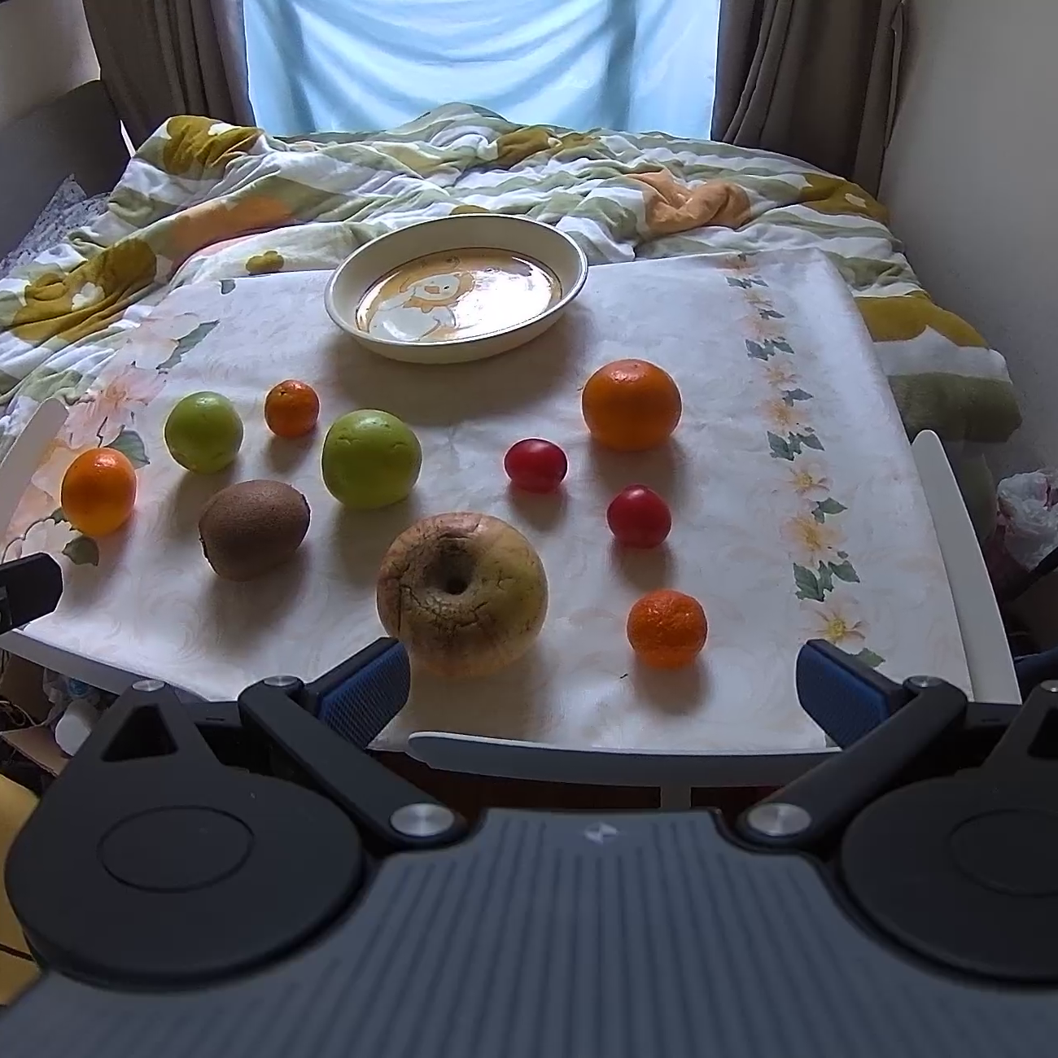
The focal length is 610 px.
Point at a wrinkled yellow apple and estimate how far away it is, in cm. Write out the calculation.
Pixel: (462, 595)
Opposite edges: (375, 598), (548, 593)
Size in the image = sqrt((548 - 375)^2 + (598 - 593)^2) = 173 px
Actual size ≈ 7.1 cm
Distance from the camera = focal length * actual size / size in the image = 610 * 7.1 / 173 = 25.0 cm
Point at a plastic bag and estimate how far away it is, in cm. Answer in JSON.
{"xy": [1038, 505], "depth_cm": 68.0}
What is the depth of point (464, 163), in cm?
107.0
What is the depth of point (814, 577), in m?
0.301
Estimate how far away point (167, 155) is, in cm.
87.3
